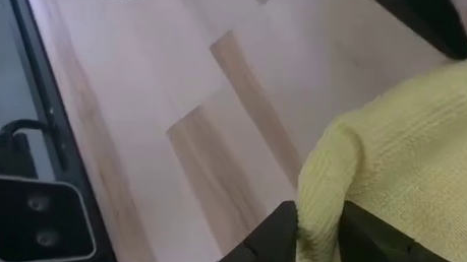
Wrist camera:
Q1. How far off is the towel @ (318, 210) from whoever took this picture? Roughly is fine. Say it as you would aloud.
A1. Four inches

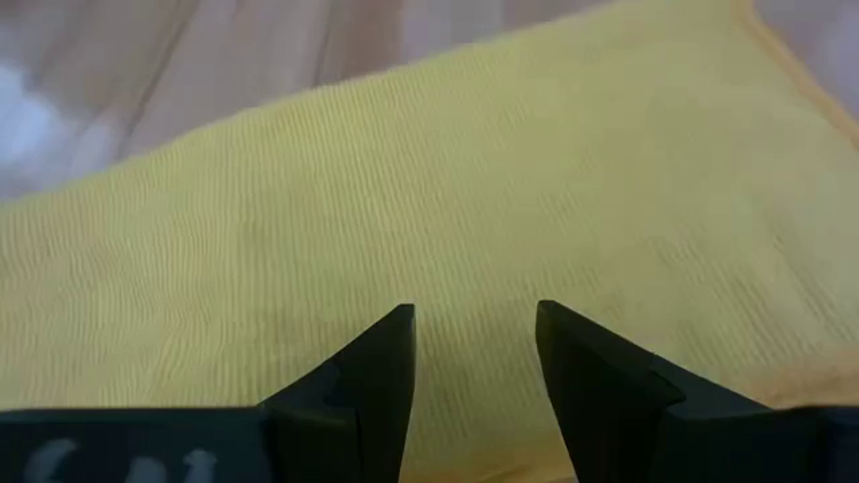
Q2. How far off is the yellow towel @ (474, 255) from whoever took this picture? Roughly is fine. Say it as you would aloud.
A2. Five inches

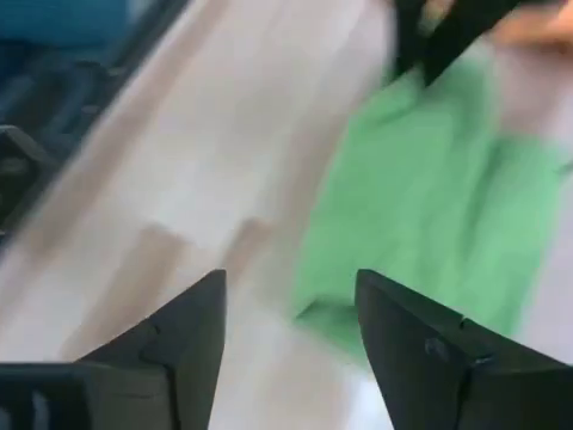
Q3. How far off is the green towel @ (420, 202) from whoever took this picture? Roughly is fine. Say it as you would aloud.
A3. Eight inches

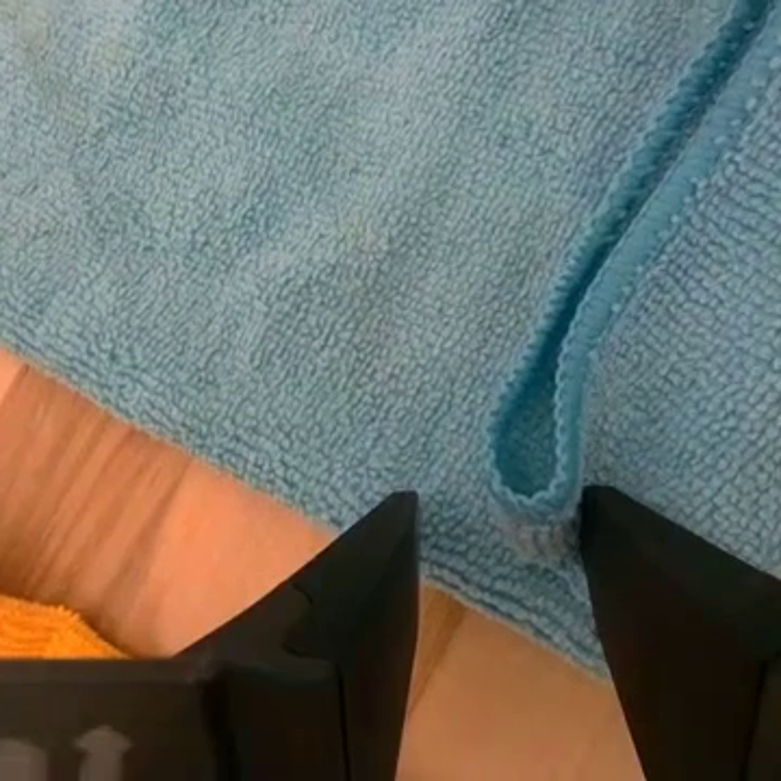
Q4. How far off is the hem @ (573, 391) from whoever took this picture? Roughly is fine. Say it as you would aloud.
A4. Five inches

